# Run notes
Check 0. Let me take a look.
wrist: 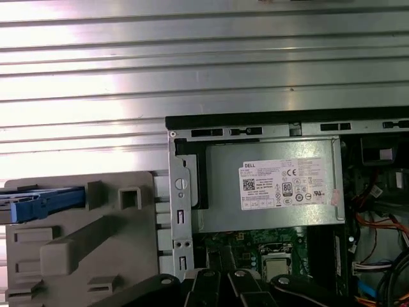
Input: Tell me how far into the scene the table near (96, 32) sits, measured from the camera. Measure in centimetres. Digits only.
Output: 38.4
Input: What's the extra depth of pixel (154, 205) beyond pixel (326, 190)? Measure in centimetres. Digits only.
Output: 15.0
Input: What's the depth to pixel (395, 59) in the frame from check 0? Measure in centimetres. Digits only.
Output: 39.4
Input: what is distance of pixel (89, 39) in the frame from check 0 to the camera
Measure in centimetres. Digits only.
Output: 38.3
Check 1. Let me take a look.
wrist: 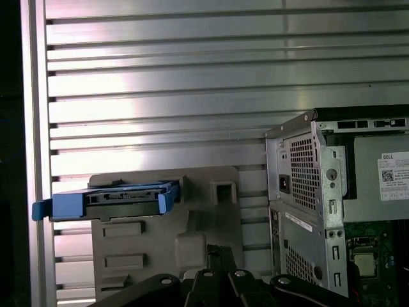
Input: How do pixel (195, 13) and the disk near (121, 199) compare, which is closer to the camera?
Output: disk near (121, 199)
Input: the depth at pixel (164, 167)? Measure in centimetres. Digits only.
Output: 37.8
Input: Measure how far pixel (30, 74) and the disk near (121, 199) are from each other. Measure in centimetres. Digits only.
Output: 29.4
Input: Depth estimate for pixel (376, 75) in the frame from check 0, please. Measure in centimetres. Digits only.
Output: 39.3
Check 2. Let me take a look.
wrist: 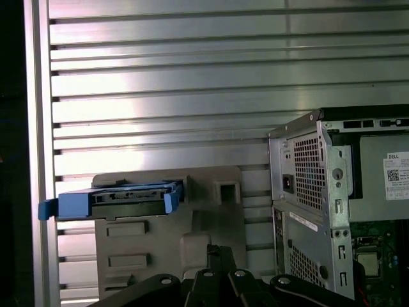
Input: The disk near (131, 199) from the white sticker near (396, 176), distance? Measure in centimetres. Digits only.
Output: 23.8
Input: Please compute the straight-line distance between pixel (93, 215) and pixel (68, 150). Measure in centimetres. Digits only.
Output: 20.0
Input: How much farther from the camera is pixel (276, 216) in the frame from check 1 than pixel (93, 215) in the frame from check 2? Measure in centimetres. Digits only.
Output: 11.2
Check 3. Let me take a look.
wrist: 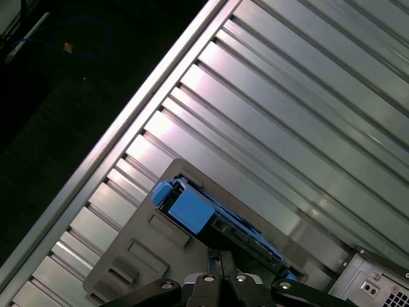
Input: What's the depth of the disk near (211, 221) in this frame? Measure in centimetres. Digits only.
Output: 17.8
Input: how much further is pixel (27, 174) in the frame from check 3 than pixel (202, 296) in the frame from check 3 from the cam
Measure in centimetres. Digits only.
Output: 104.6
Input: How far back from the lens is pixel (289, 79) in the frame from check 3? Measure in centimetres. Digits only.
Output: 34.3
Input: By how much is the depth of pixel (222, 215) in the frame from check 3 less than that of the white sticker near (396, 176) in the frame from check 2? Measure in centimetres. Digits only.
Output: 3.2
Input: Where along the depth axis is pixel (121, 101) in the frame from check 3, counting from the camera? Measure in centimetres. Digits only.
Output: 115.9
